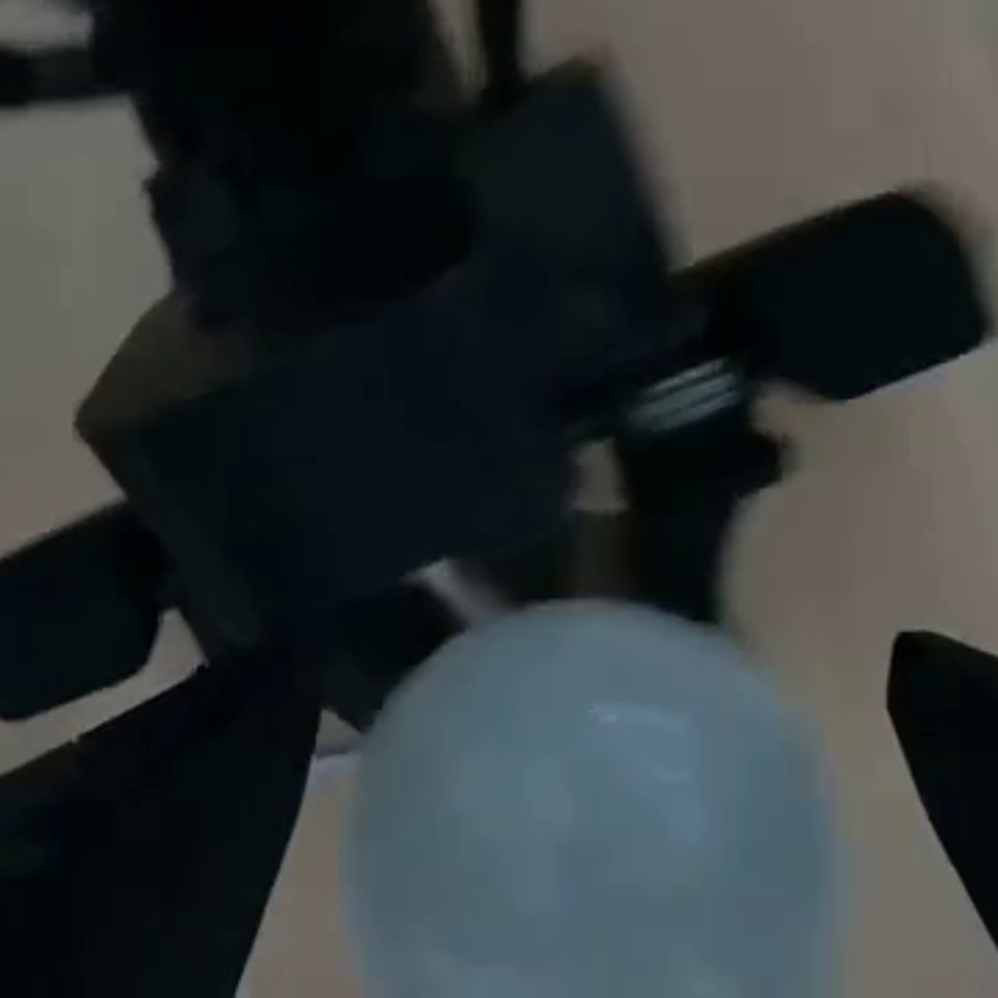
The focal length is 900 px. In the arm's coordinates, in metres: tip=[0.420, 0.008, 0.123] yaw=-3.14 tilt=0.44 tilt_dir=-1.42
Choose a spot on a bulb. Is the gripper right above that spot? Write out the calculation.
Bulb: pixel (586, 860)
Where the gripper would land: (599, 611)
Offset right in the picture ≈ -0.003 m
Offset up in the picture ≈ -0.025 m
Picture right, in the arm's axes = (cos(yaw), sin(yaw)) = (cos(-3.14), sin(-3.14)) = (-1.000, -0.002)
Picture up, in the arm's axes = (-sin(yaw), cos(yaw)) = (0.002, -1.000)
Move = offset right × picture right + offset up × picture up = -0.003 × (-1.000, -0.002) + (-0.025) × (0.002, -1.000) = (0.003, 0.025) m
Target = tip + move = (0.420, 0.008) + (0.003, 0.025) = (0.423, 0.033) m
Length of the move = √(0.003² + 0.025²) = 0.025 m
Lined up (within 0.02 m)? 0.025 ≥ 0.02, so no
